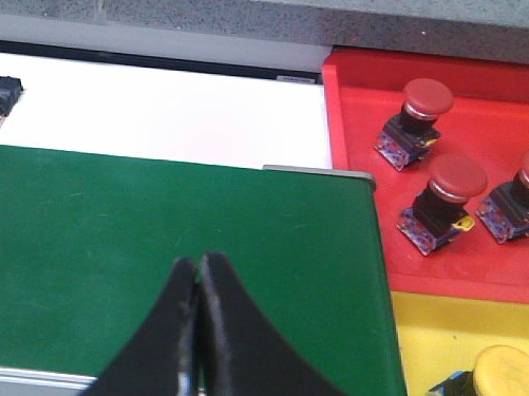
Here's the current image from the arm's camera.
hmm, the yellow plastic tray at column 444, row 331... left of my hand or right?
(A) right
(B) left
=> (A)
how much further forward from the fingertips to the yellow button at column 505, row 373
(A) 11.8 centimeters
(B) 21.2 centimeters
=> (A)
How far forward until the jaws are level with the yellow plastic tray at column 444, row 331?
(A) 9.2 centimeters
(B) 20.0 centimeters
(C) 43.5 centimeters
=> (B)
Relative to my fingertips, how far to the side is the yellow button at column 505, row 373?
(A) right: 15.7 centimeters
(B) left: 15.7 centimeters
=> (A)
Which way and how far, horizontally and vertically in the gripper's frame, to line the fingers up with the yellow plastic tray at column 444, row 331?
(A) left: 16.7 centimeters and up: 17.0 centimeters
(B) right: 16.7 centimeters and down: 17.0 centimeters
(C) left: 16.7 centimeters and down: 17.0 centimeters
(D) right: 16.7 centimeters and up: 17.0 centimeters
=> (B)
